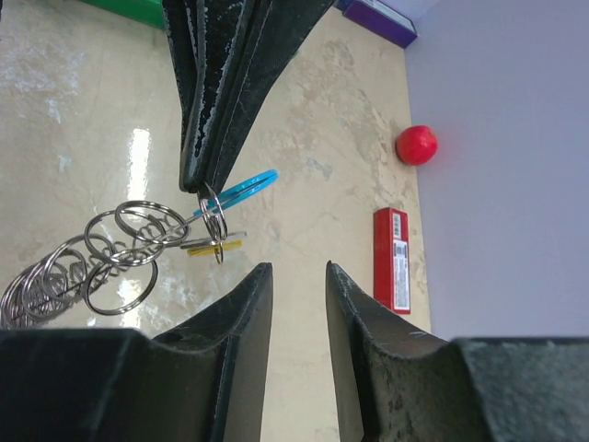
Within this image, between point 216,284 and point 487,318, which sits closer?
point 216,284

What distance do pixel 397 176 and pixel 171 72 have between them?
0.459 m

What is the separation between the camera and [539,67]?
0.592 m

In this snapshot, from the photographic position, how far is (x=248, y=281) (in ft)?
0.393

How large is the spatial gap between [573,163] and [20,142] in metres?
0.735

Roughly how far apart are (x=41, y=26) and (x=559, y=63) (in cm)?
73.0

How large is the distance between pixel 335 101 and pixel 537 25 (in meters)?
0.357

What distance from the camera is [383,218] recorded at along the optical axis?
65.9 centimetres

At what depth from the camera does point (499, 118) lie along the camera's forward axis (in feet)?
2.107

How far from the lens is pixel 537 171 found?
58.4 cm

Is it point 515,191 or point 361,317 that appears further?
point 515,191

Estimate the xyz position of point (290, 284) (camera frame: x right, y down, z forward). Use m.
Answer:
(-0.017, 0.089, 0.552)

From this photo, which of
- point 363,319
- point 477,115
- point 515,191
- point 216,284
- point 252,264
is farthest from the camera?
point 477,115

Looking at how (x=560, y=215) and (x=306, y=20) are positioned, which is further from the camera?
(x=560, y=215)

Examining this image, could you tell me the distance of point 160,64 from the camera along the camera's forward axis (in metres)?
0.494

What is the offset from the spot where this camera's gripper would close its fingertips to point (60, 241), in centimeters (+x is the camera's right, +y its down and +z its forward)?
(-26.5, -0.1, 24.6)

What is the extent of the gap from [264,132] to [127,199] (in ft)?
0.767

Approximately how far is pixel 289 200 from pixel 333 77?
0.899 feet

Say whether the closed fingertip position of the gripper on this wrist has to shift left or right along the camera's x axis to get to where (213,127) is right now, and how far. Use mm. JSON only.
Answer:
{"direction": "left", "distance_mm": 25}

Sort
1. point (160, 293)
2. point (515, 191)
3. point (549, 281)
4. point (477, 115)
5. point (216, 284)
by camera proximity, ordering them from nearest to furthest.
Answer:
point (160, 293) < point (216, 284) < point (549, 281) < point (515, 191) < point (477, 115)

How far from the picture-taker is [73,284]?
0.395 meters

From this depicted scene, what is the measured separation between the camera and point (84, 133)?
0.427 meters

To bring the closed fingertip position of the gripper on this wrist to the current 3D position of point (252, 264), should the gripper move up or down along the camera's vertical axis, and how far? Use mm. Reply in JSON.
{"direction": "down", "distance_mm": 37}

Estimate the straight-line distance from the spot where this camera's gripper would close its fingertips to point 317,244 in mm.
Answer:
446

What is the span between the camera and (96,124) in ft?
1.429

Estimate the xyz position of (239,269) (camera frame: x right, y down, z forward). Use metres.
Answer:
(-0.087, 0.060, 0.510)

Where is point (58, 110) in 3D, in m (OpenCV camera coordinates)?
(-0.283, -0.134, 0.416)
